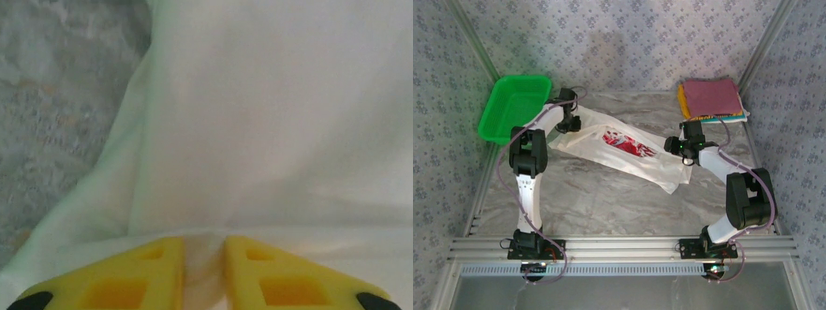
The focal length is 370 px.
wrist-cam vertical offset from the tool axis to the white cloth seen at (x=315, y=62) ... Up: 4.4 cm.
the white cloth seen at (x=315, y=62) left or right of hand ... Right.
TCP to the white cloth seen at (x=315, y=62) along tool axis ... 2.2 cm.
